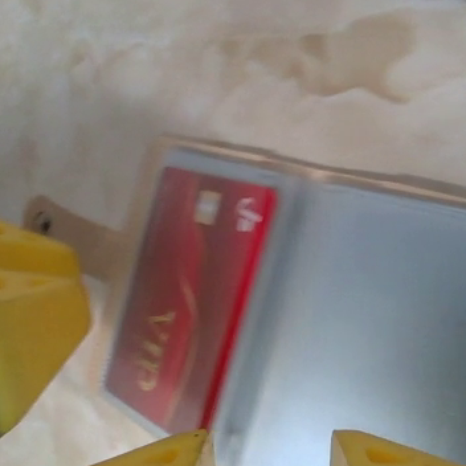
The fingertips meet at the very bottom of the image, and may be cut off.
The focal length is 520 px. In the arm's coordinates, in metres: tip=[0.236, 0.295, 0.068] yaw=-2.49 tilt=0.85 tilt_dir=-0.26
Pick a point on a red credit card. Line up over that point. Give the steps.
Red credit card: at (209, 220)
Where the gripper would land: (383, 423)
Error right in the image ≈ -0.056 m
Error up in the image ≈ 0.062 m
Image right, in the arm's axes = (cos(yaw), sin(yaw)) = (cos(-2.49), sin(-2.49)) = (-0.795, -0.606)
Image up, in the arm's axes = (-sin(yaw), cos(yaw)) = (0.606, -0.795)
Move = error right × image right + error up × image up = -0.056 × (-0.795, -0.606) + 0.062 × (0.606, -0.795) = (0.082, -0.015) m
New position = tip + move = (0.236, 0.295) + (0.082, -0.015) = (0.318, 0.280) m
Distance to move = √(0.082² + (-0.015)²) = 0.083 m
Lined up before the move (within 0.02 m)? 0.083 ≥ 0.02, so no
